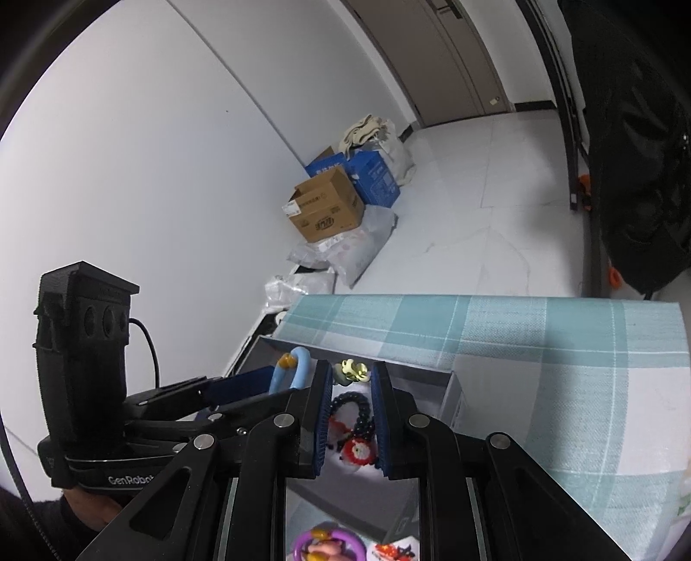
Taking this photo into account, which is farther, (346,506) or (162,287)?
(162,287)

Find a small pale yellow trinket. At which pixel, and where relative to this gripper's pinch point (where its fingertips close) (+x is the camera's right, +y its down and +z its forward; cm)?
(352, 371), offset (-0.1, -0.2, -0.5)

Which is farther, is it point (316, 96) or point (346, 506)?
point (316, 96)

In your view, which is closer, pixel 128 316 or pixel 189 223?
pixel 128 316

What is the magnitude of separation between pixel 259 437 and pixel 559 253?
880 mm

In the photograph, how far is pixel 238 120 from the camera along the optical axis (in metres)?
0.878

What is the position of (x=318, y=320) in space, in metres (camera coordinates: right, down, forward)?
(-0.039, 0.024, 0.310)

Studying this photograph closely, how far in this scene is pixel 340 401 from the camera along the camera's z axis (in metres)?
0.214

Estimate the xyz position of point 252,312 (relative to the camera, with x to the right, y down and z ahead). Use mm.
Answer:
(-412, 51, 1050)

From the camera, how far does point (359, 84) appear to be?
1455 mm

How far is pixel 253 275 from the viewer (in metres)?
1.042

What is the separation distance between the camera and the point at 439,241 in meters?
0.945

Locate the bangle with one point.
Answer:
(300, 367)

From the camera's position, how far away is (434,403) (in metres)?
0.173

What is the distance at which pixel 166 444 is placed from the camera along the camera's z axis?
74 mm

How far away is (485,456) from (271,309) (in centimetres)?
108.4

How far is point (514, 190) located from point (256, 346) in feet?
3.732

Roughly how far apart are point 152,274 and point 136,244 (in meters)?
0.122

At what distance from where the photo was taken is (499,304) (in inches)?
8.01
